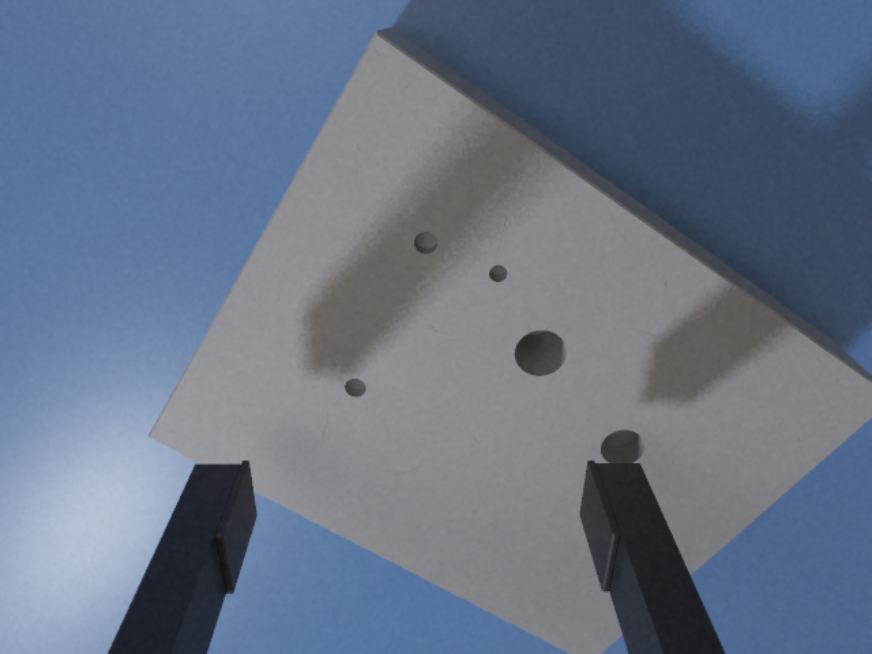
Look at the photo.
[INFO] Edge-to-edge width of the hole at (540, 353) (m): 0.012 meters
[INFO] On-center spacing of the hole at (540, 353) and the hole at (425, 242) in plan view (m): 0.038 meters
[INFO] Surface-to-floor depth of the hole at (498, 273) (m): 0.005 meters
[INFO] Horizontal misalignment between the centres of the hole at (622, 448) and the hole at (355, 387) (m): 0.069 meters
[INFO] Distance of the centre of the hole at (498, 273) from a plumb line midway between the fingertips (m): 0.047 meters
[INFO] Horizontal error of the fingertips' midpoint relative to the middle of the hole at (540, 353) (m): 0.036 meters
